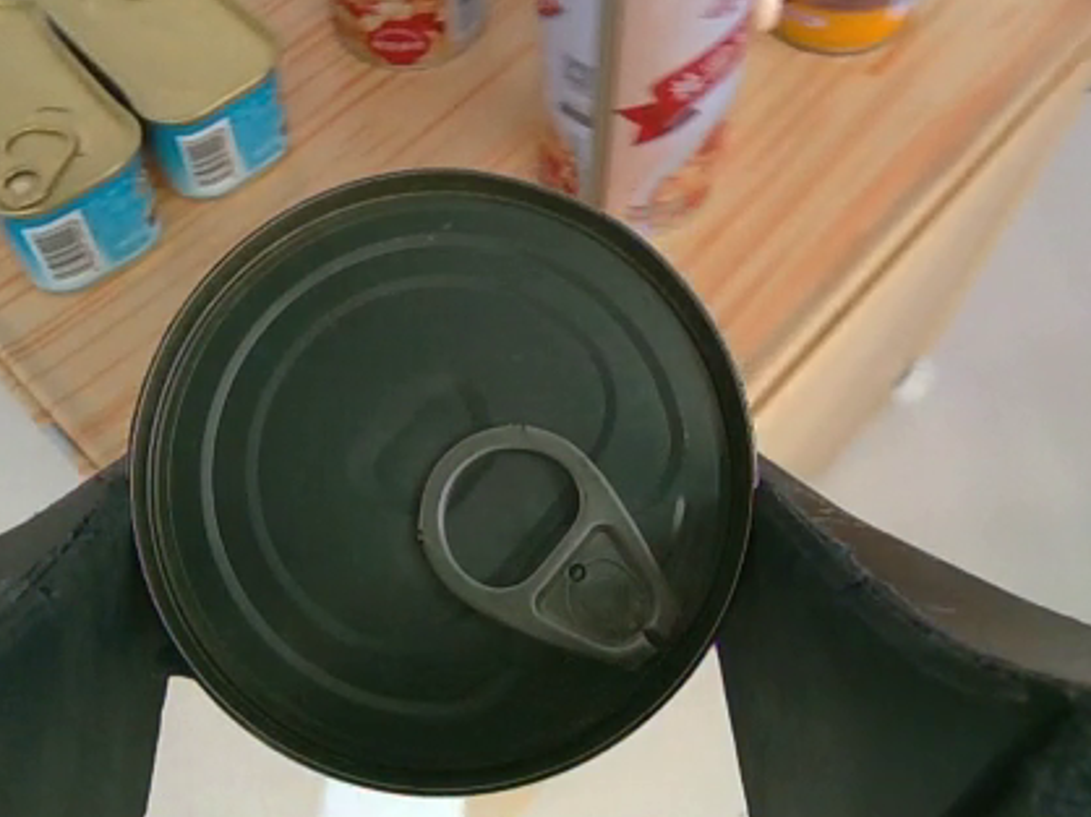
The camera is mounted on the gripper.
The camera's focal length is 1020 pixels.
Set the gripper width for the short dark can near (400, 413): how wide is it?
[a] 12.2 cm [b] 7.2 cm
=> [b]
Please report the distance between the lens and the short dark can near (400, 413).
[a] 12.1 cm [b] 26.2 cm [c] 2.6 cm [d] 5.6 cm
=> [a]
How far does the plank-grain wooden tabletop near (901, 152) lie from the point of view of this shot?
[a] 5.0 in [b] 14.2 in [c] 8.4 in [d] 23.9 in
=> [b]
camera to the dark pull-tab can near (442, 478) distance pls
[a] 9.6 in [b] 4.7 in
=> [b]
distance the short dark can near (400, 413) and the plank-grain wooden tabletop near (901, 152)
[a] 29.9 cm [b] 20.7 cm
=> [a]
